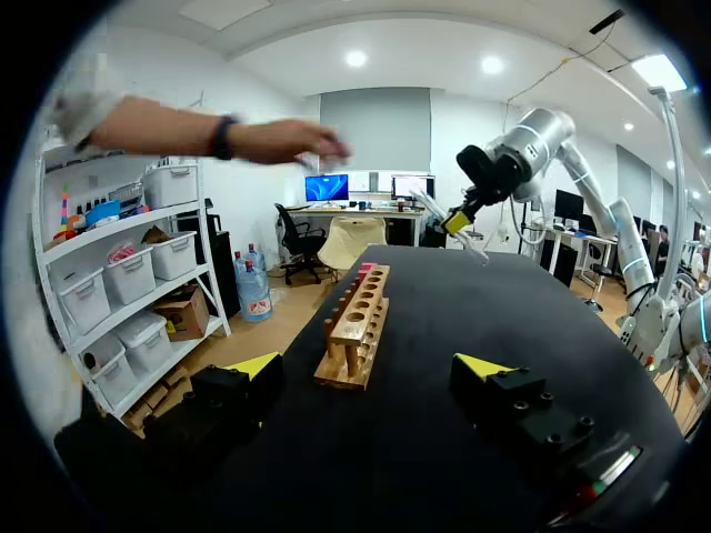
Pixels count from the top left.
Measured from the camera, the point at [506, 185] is 0.334 m away.
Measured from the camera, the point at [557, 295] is 0.499 m away.
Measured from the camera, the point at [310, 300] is 2.112 m away.
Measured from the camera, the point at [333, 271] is 2.797 m away.
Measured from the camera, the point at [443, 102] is 2.333 m away.
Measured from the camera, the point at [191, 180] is 1.028 m away.
